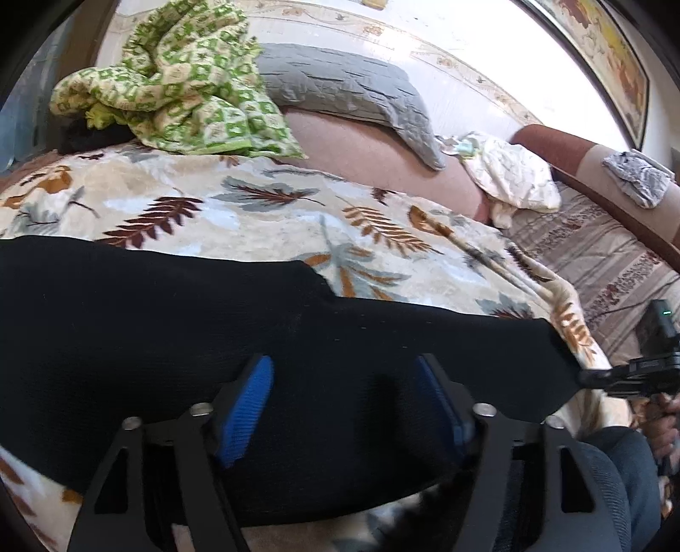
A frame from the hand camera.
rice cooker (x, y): No rice cooker in view
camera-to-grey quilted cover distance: 0.54 meters
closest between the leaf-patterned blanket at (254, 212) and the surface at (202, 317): The surface at (202, 317)
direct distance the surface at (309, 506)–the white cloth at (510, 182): 0.93 meters
